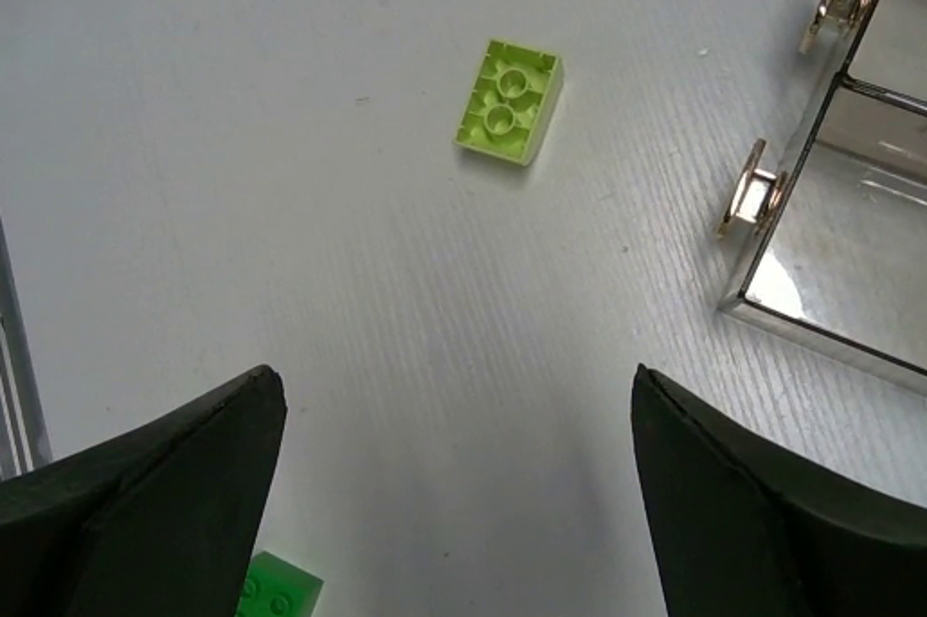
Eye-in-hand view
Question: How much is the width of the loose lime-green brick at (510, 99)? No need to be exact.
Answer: I'd put it at 0.03 m.

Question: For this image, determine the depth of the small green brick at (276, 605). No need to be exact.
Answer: I'd estimate 0.30 m.

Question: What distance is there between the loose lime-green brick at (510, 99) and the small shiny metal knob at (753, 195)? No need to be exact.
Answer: 0.10 m or so.

